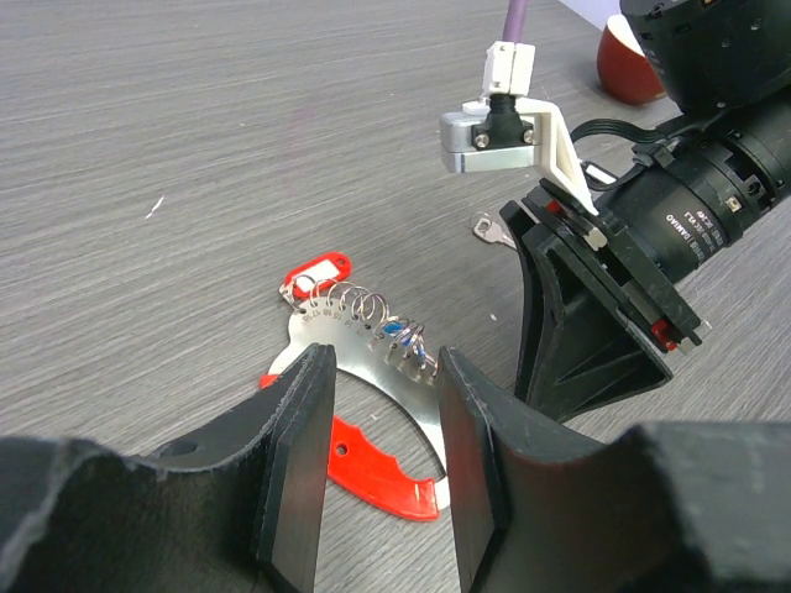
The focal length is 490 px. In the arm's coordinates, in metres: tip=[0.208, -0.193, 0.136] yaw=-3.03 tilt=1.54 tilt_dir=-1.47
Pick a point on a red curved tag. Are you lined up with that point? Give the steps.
Red curved tag: pixel (372, 475)
Spot straight below the gripper: (336, 482)
Error right in the picture ≈ 0.019 m
Error up in the picture ≈ 0.005 m
Picture right, in the arm's axes = (cos(yaw), sin(yaw)) = (cos(-3.03), sin(-3.03)) = (-0.994, -0.111)
Picture up, in the arm's axes = (-sin(yaw), cos(yaw)) = (0.111, -0.994)
Move = error right × picture right + error up × picture up = 0.019 × (-0.994, -0.111) + 0.005 × (0.111, -0.994) = (-0.018, -0.007) m
Target = tip + move = (0.208, -0.193) + (-0.018, -0.007) = (0.190, -0.200) m
Length of the move = √((-0.018)² + (-0.007)²) = 0.019 m
Lined up (within 0.02 m)? 0.019 < 0.02, so yes
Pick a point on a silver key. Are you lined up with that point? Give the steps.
Silver key: pixel (487, 229)
Spot straight below the gripper: (336, 482)
Error right in the picture ≈ 0.106 m
Error up in the picture ≈ 0.200 m
Picture right, in the arm's axes = (cos(yaw), sin(yaw)) = (cos(-3.03), sin(-3.03)) = (-0.994, -0.111)
Picture up, in the arm's axes = (-sin(yaw), cos(yaw)) = (0.111, -0.994)
Move = error right × picture right + error up × picture up = 0.106 × (-0.994, -0.111) + 0.200 × (0.111, -0.994) = (-0.083, -0.211) m
Target = tip + move = (0.208, -0.193) + (-0.083, -0.211) = (0.125, -0.404) m
Length of the move = √((-0.083)² + (-0.211)²) = 0.227 m
Lined up (within 0.02 m)? 0.227 ≥ 0.02, so no
